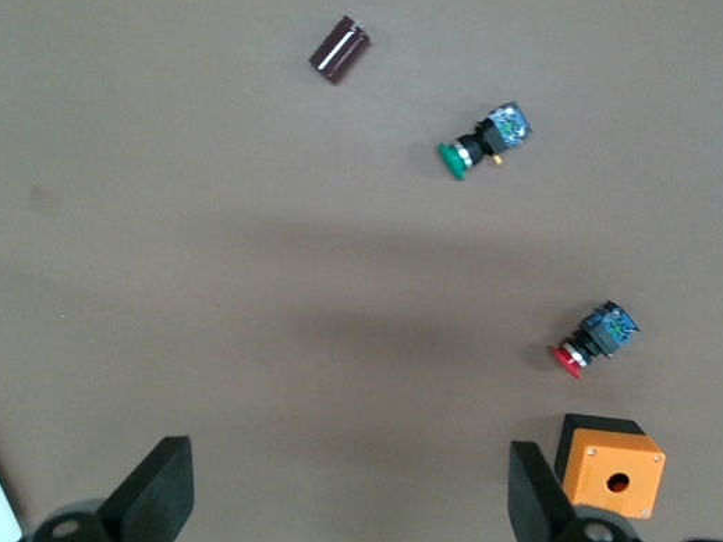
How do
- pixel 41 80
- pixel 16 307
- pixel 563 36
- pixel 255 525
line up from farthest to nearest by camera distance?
pixel 255 525
pixel 16 307
pixel 41 80
pixel 563 36

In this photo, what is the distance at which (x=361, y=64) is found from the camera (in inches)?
19.16

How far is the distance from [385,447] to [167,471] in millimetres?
464

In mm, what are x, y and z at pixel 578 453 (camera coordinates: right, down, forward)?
(210, 176, 513)

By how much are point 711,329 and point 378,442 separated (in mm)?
359

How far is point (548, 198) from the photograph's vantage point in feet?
1.65

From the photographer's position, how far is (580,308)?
1.728 ft

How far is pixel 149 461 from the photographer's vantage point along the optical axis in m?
0.14

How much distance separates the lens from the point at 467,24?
0.47 metres

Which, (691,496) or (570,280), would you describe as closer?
(570,280)

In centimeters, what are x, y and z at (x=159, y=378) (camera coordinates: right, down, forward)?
(-20.9, 11.1, 57.2)

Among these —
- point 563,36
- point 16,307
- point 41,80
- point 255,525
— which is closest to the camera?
point 563,36

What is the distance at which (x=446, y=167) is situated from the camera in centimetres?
50.3

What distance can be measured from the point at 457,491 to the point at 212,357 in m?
0.30

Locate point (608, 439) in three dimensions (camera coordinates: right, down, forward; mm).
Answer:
(239, 164, 513)

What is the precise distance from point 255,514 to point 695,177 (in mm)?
572

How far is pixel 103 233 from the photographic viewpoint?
1.771ft

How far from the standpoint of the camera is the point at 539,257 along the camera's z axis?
1.698 ft

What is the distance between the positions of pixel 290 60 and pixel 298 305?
9.18 inches

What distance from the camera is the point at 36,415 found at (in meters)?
0.59

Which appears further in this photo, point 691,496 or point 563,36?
point 691,496

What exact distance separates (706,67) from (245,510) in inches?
25.33
